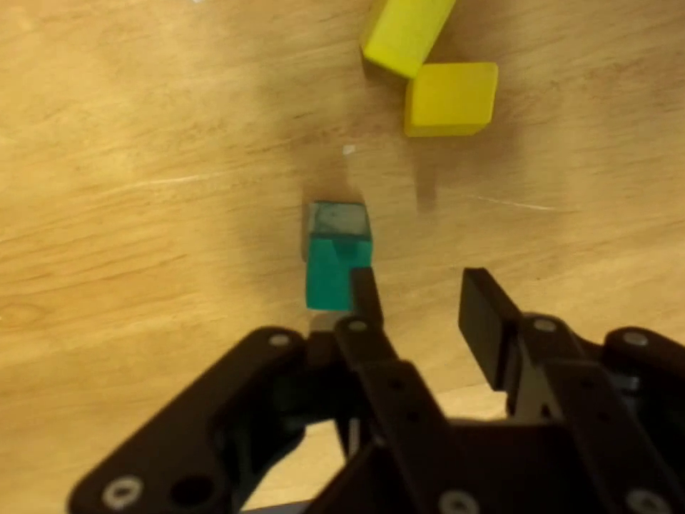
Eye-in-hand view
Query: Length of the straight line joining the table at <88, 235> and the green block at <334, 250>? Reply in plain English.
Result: The estimated distance from the green block at <334, 250> to the table at <88, 235> is 11.4 centimeters.
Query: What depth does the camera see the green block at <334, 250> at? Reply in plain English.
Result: The green block at <334, 250> sits 18.4 centimeters from the camera.
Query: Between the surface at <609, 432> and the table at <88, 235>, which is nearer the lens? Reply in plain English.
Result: Of the table at <88, 235> and the surface at <609, 432>, the shallower in depth is the surface at <609, 432>.
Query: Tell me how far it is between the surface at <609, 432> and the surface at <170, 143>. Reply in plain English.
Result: The real-world distance between the surface at <609, 432> and the surface at <170, 143> is approximately 17.8 centimeters.
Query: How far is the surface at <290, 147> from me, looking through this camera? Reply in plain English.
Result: Along the camera's viewing axis, the surface at <290, 147> is 20.6 centimeters out.
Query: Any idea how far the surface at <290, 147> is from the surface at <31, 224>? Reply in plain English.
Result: The actual distance between the surface at <290, 147> and the surface at <31, 224> is close to 11.7 centimeters.
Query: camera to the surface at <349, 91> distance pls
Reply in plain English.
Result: The camera sees the surface at <349, 91> at a depth of 19.6 centimeters.
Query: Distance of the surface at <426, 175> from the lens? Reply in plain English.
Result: From the viewpoint of this photo, the surface at <426, 175> is 21.5 centimeters away.
